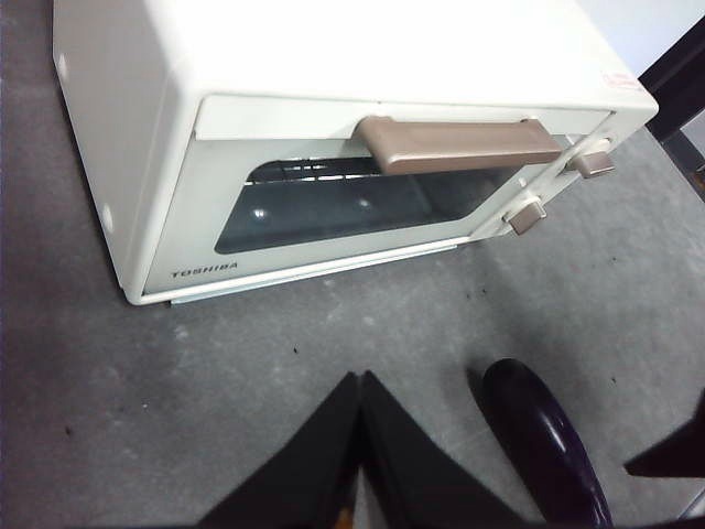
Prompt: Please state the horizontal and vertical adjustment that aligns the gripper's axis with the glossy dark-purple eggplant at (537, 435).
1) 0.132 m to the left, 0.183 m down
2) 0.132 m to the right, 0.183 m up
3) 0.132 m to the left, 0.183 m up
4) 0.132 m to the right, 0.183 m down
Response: 4)

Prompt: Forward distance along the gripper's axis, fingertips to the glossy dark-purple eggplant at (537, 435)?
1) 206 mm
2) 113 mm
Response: 1)

